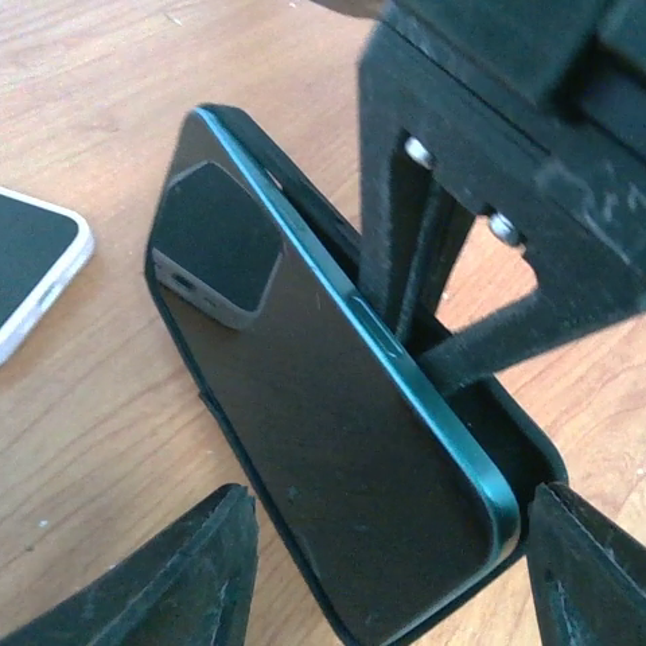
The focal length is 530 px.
In gripper terms, how much left/right and up/down until the tool tip points at the black phone case at (520, 431)?
=> 2.6 centimetres right; 0.6 centimetres up
does the white-cased phone at (7, 268) fall within 32 centimetres of gripper tips
Reply YES or NO.
=> YES
How far does the arm still need to advance before the fingertips are even with the black phone case at (520, 431)?
=> about 1.7 centimetres
